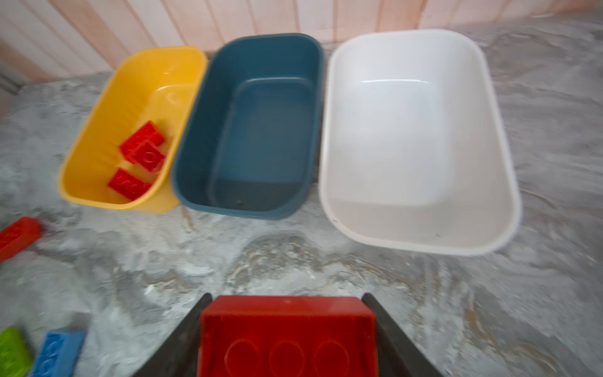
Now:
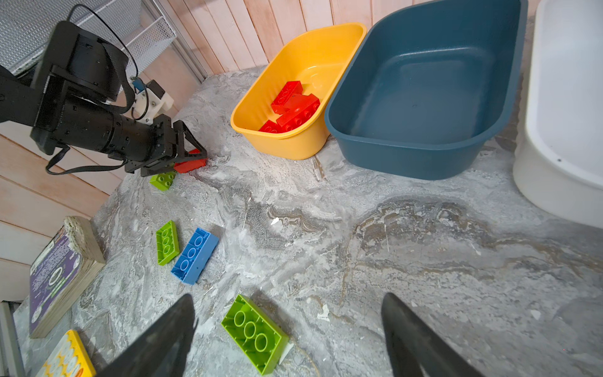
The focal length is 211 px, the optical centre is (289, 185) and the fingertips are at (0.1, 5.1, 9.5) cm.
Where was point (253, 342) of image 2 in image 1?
out of view
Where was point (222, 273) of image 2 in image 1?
[98, 369]
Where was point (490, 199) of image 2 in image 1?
[318, 227]
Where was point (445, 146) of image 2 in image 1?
[273, 211]
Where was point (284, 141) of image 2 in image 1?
[133, 206]
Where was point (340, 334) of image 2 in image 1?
out of view
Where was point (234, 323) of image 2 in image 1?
out of view
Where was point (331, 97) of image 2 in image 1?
[178, 152]
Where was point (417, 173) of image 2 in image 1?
[267, 215]
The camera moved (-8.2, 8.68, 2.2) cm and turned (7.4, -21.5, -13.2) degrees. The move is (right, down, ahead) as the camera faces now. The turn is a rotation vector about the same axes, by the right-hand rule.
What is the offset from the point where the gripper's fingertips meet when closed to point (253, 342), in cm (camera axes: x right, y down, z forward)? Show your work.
Same point in image 1: out of view, so can't triangulate
Depth ≈ 21.2 cm
Right of the camera ≈ -3.6 cm
Down from the camera ≈ 14.7 cm
Offset = (right, down, depth) - fingertips = (-3.6, 14.7, 21.2) - (0.1, 5.1, 9.5) = (-3.7, 9.6, 11.7) cm
Between the fingers? no
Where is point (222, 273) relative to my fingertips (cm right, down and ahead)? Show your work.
Same point in image 1: (98, 369)
Lens distortion: small, but non-square pixels can throw off triangulation
Depth ≈ 28.3 cm
Right of the camera ≈ -8.9 cm
Down from the camera ≈ 10.9 cm
Offset = (right, down, depth) - fingertips = (-8.9, 10.9, 28.3) - (0.1, 5.1, 9.5) = (-9.0, 5.8, 18.8) cm
Between the fingers? no
